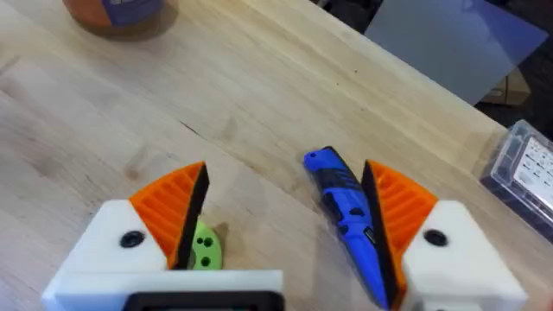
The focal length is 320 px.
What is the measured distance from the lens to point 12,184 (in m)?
0.33

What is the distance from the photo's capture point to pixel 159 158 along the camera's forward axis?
0.37m

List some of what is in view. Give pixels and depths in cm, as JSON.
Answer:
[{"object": "green disc", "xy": [205, 249], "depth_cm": 32.5}, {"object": "blue screwdriver", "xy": [346, 215], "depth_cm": 35.8}]

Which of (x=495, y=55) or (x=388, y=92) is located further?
(x=495, y=55)

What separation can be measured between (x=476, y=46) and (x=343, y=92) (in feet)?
3.67

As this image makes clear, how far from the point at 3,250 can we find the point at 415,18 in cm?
145.1

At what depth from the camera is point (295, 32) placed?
501 millimetres

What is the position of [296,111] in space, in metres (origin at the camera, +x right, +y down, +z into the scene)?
(0.023, -0.056, 0.442)

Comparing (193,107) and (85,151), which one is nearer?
(85,151)

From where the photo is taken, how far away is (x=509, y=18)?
1163mm

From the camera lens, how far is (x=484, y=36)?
1.24 meters

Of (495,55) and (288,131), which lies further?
(495,55)

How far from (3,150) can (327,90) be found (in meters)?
0.40

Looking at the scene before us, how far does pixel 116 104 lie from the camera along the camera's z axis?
0.39 m

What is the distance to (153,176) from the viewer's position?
14.21 inches

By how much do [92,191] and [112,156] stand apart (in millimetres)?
43

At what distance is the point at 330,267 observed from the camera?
0.37m

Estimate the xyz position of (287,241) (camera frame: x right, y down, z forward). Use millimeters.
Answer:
(8, 105, 367)
